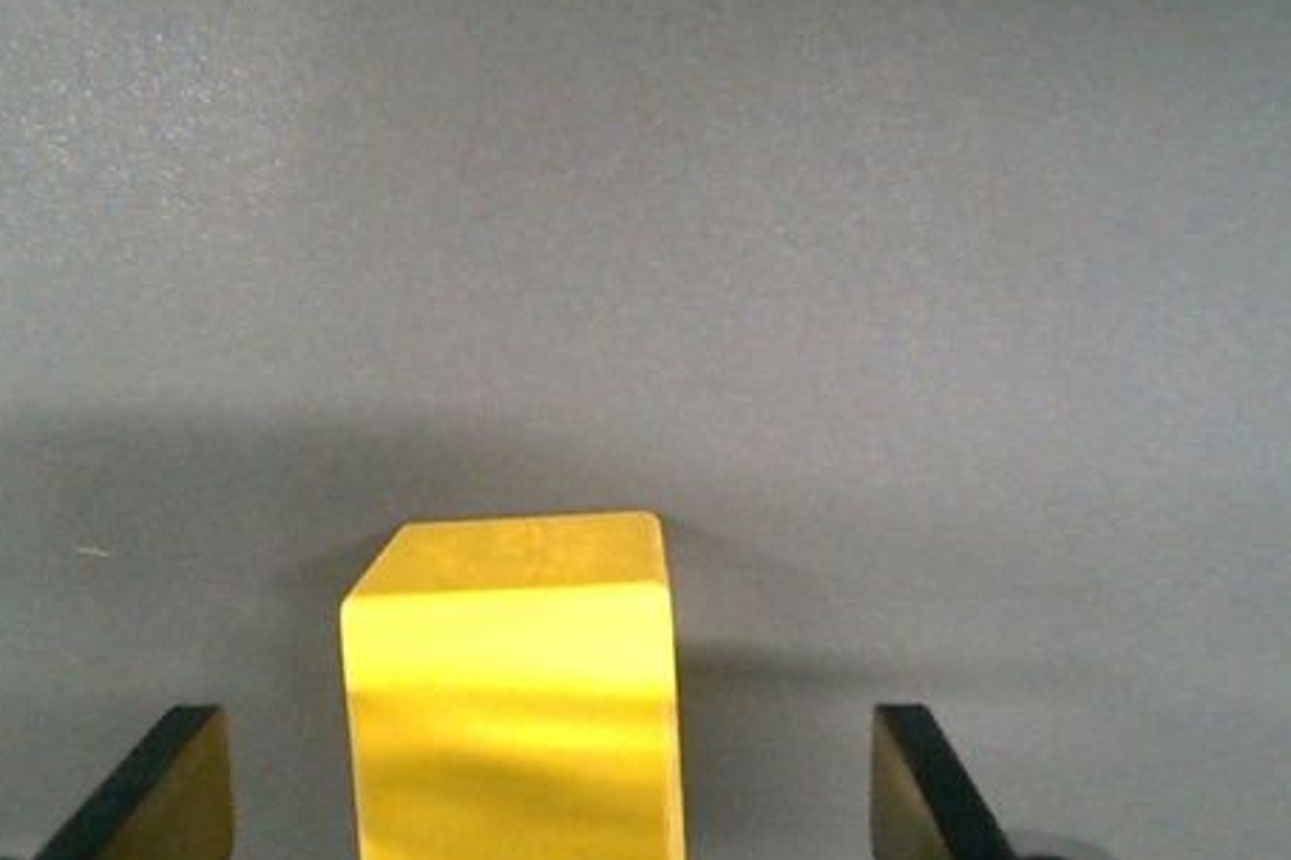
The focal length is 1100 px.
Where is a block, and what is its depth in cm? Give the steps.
Location: (509, 642)
Edge pixels: (349, 721), (677, 702)
Span in pixels = sqrt((677 - 349)^2 + (721 - 702)^2) = 329 px
Actual span ≈ 4.8 cm
Depth = focal length * actual span / span in pixels = 1100 * 4.8 / 329 = 16.0 cm
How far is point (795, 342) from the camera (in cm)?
20.8
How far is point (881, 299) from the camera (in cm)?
20.7
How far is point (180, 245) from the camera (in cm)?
20.5
